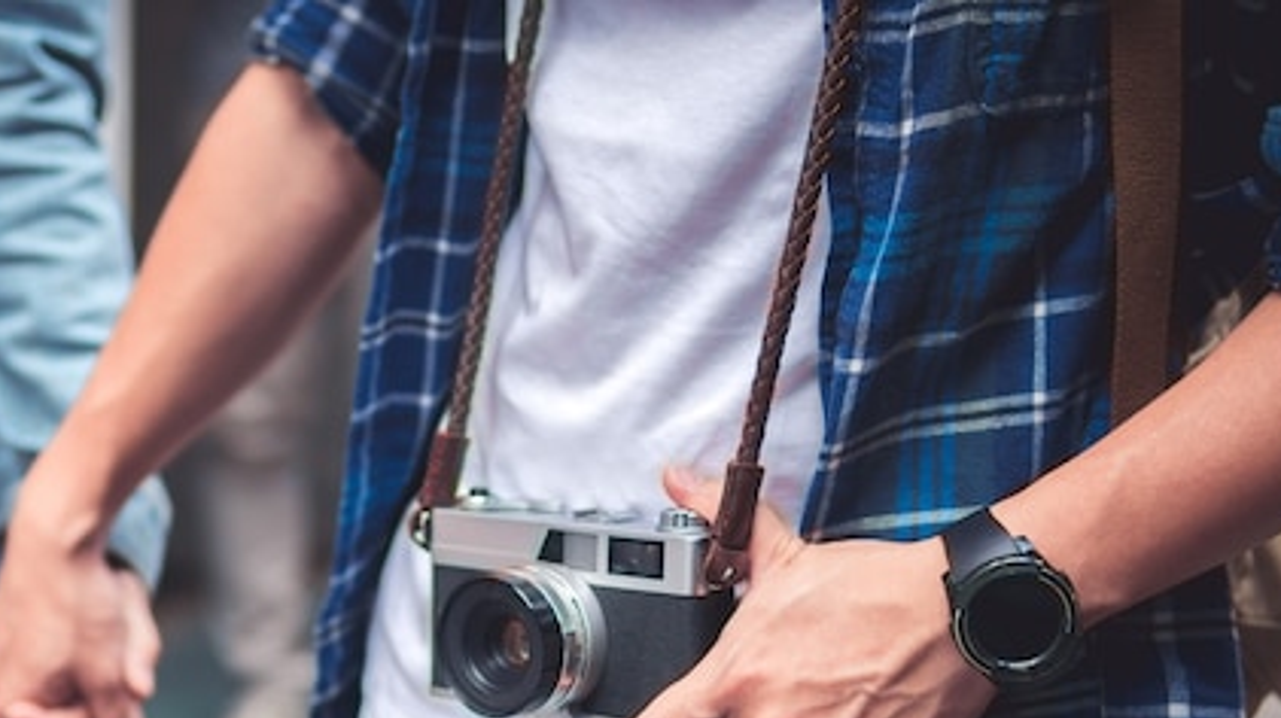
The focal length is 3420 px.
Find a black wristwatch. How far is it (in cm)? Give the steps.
Position in the image: (1008, 603)
Edge pixels: (963, 521), (1048, 679)
Size in the image = √((1048 - 963)² + (679 - 521)²) = 179 px
Physical size ≈ 7.0 cm
Depth = focal length × physical size / size in the image = 3420 × 7.0 / 179 = 133.7 cm
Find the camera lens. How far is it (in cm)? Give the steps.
Position in the image: (518, 643)
Edge pixels: (439, 655), (597, 628)
Size in the image = √((597 - 439)² + (655 - 628)²) = 160 px
Physical size ≈ 6.7 cm
Depth = focal length × physical size / size in the image = 3420 × 6.7 / 160 = 143.2 cm
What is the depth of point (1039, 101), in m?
1.359
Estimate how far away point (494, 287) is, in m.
1.561
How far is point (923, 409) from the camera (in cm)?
139.7
